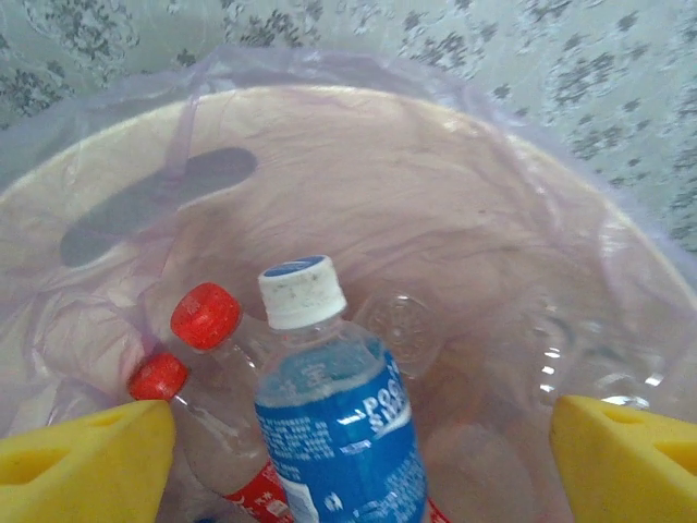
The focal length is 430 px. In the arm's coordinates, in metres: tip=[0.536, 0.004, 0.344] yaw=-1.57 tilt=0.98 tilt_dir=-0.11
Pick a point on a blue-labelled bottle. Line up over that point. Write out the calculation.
Blue-labelled bottle: at (338, 425)
Spot straight below the gripper: (329, 454)
Error right in the image: about 0.002 m
Error up in the image: about 0.009 m
Image right, in the arm's axes = (cos(yaw), sin(yaw)) = (cos(-1.57), sin(-1.57)) = (0.001, -1.000)
Image up, in the arm's axes = (-sin(yaw), cos(yaw)) = (1.000, 0.001)
Move = error right * image right + error up * image up = 0.002 * (0.001, -1.000) + 0.009 * (1.000, 0.001) = (0.009, -0.002) m
New position = tip + move = (0.536, 0.004) + (0.009, -0.002) = (0.545, 0.002) m
Distance to move = sqrt(0.009^2 + (-0.002)^2) = 0.009 m
Lined up already (within 0.02 m)? 0.009 < 0.02, so yes
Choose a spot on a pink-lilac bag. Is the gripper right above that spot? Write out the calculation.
Pink-lilac bag: at (456, 219)
Spot straight below the gripper: (329, 454)
Error right in the image: about 0.062 m
Error up in the image: about 0.111 m
Image right, in the arm's axes = (cos(yaw), sin(yaw)) = (cos(-1.57), sin(-1.57)) = (0.001, -1.000)
Image up, in the arm's axes = (-sin(yaw), cos(yaw)) = (1.000, 0.001)
Move = error right * image right + error up * image up = 0.062 * (0.001, -1.000) + 0.111 * (1.000, 0.001) = (0.111, -0.062) m
New position = tip + move = (0.536, 0.004) + (0.111, -0.062) = (0.647, -0.058) m
Distance to move = sqrt(0.111^2 + (-0.062)^2) = 0.127 m
Lined up (within 0.02 m)? 0.127 >= 0.02, so no
